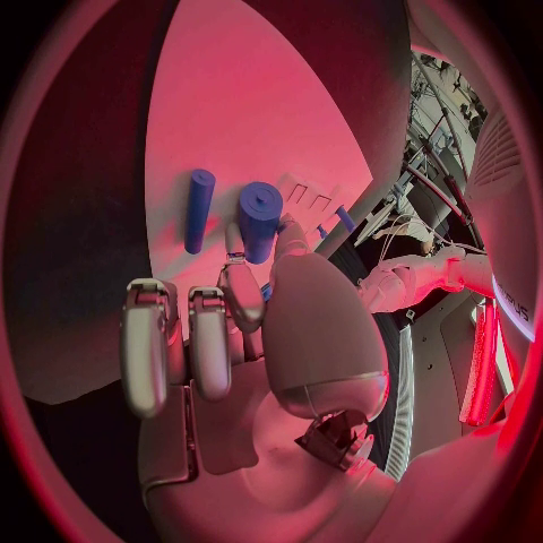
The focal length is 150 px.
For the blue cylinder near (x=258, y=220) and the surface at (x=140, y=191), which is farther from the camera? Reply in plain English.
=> the blue cylinder near (x=258, y=220)
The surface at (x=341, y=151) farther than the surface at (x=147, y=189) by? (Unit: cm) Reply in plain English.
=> Roughly 8.0 centimetres.
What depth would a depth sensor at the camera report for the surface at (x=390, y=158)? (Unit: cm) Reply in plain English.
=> It's about 26.0 centimetres away.
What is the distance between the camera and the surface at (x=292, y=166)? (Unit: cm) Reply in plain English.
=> Maybe 12.5 centimetres.
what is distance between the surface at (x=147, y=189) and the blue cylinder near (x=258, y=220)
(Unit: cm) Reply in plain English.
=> It's about 7.4 centimetres.
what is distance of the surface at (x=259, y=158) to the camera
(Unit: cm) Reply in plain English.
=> Approximately 10.1 centimetres.
